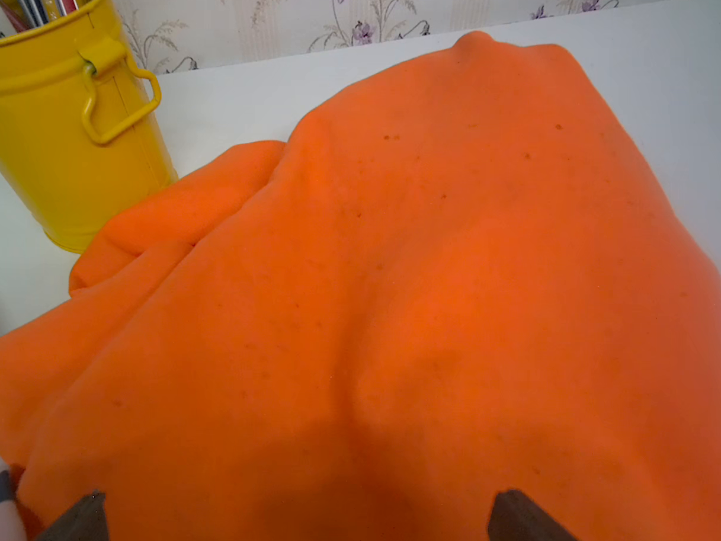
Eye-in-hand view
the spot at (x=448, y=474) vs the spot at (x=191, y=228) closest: The spot at (x=448, y=474)
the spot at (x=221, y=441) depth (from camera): 12.1 centimeters
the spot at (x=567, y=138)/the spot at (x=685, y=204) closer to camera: The spot at (x=567, y=138)
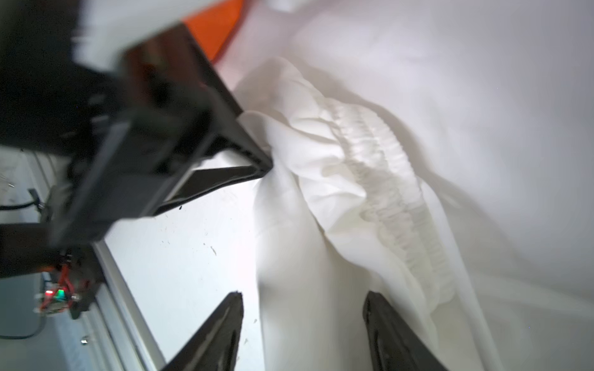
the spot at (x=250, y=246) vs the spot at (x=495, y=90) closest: The spot at (x=495, y=90)
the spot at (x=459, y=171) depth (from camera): 12.7 centimeters
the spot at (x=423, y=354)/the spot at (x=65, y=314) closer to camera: The spot at (x=423, y=354)
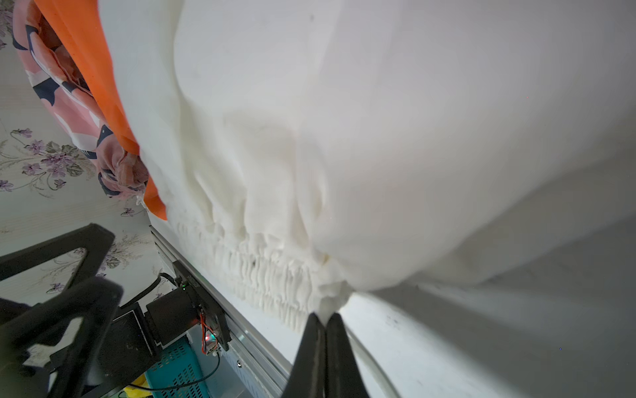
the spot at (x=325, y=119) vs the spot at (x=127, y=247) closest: The spot at (x=325, y=119)
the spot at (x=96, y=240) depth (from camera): 11.6 centimeters
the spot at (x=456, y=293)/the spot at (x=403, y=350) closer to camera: The spot at (x=456, y=293)
